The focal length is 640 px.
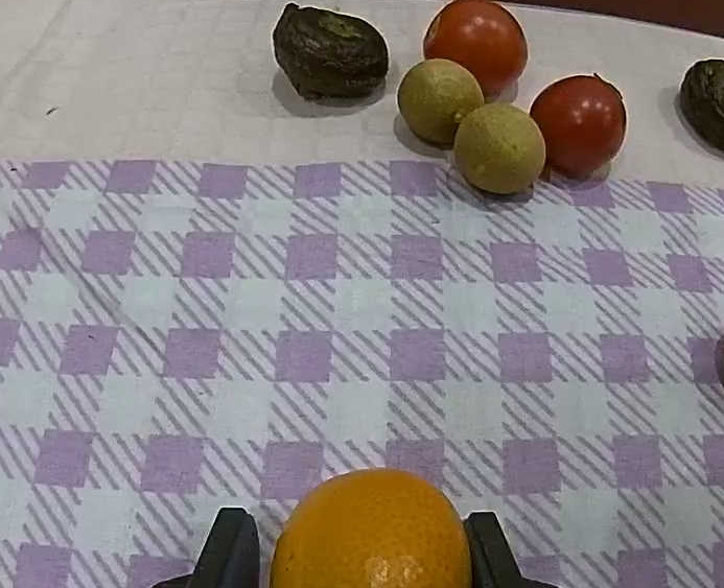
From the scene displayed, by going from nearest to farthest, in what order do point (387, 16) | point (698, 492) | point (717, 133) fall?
1. point (698, 492)
2. point (717, 133)
3. point (387, 16)

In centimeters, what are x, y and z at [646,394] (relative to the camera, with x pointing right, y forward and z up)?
(6.6, 13.8, -2.2)

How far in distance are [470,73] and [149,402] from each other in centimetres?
11.7

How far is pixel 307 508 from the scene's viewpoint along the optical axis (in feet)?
0.33

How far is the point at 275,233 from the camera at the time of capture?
0.16m

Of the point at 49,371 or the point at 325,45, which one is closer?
the point at 49,371

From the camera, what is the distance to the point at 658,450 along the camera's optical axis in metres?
0.13

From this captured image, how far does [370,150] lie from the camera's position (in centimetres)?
17.5

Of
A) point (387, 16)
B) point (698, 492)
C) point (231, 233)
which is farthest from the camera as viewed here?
point (387, 16)

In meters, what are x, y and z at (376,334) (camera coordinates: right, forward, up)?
(0.003, 0.144, -0.009)

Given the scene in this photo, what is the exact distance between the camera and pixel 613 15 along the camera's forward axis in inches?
8.75

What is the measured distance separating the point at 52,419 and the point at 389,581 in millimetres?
84

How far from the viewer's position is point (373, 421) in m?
0.13

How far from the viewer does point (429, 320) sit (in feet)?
0.48

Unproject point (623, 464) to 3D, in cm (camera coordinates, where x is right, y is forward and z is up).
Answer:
(5.7, 12.8, -3.6)

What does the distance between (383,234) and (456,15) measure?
0.231 ft

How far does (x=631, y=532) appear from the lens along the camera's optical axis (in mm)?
120

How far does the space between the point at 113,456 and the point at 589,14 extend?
223 millimetres

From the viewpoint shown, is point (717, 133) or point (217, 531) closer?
point (217, 531)

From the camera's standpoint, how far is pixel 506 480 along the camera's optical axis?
0.13 metres

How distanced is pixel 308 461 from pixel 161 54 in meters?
0.15

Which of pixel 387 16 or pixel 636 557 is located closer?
pixel 636 557

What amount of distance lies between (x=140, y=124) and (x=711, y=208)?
0.560ft
